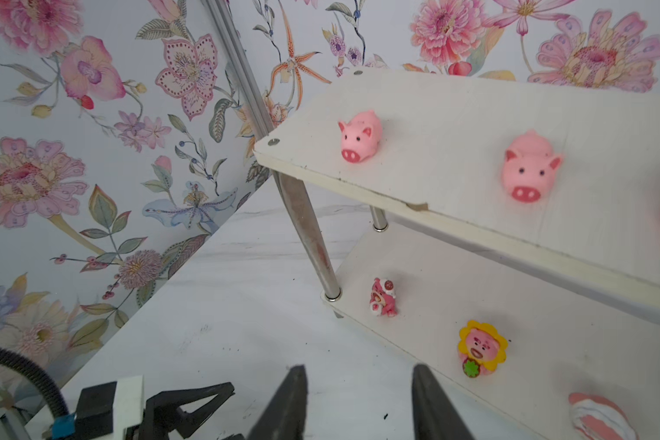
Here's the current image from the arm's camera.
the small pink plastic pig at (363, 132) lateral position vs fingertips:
right: 0.8cm
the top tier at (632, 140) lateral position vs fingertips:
right: 20.7cm
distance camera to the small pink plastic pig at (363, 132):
23.8cm
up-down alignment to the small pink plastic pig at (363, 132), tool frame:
up: 3.7cm
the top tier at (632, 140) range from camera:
21.6cm
